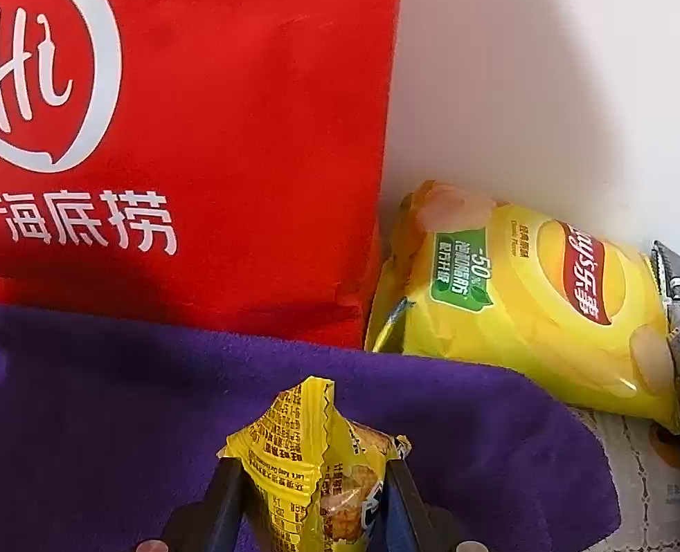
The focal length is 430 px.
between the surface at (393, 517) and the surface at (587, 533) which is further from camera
surface at (587, 533)
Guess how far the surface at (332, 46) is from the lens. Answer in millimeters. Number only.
90
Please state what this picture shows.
The picture shows a gripper at a small yellow wrapped packet above a purple cloth, with a red bag and a yellow Lay's packet behind it.
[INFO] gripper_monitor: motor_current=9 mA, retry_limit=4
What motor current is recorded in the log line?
9 mA
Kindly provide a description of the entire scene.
A purple cloth covers much of the lower part of the scene, where two gripper fingers are positioned on either side of a small yellow wrapped packet. Behind the cloth stand a red bag with white lettering and a yellow Lay's packet lying on its side. A pale wall is visible in the background.
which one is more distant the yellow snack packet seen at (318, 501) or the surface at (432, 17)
surface at (432, 17)
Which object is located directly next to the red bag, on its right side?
The yellow Lay's packet is next to the red bag.
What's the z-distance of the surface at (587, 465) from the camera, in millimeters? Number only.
135
